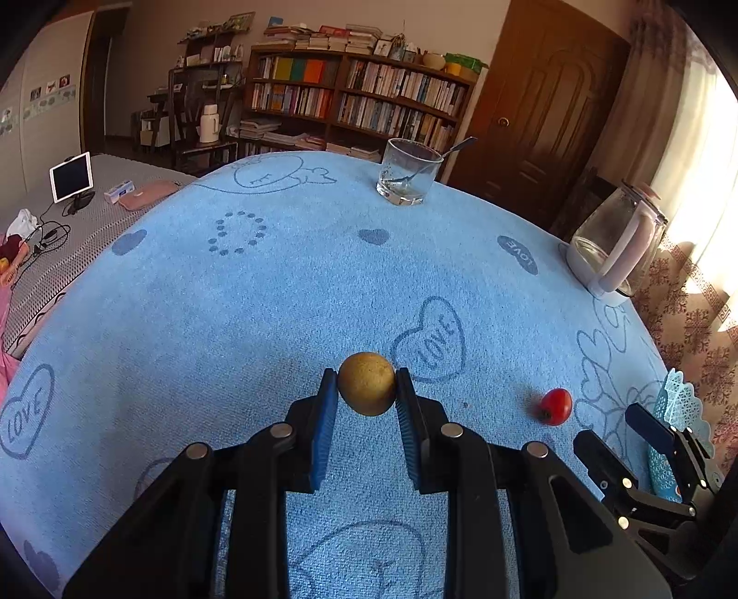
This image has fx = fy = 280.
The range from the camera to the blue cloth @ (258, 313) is 18.1 centimetres.
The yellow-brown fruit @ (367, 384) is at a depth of 11.0 centimetres.
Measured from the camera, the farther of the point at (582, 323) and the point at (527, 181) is the point at (527, 181).
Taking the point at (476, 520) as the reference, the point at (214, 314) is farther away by 12.6 centimetres.
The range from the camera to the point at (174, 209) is 22.5 centimetres.
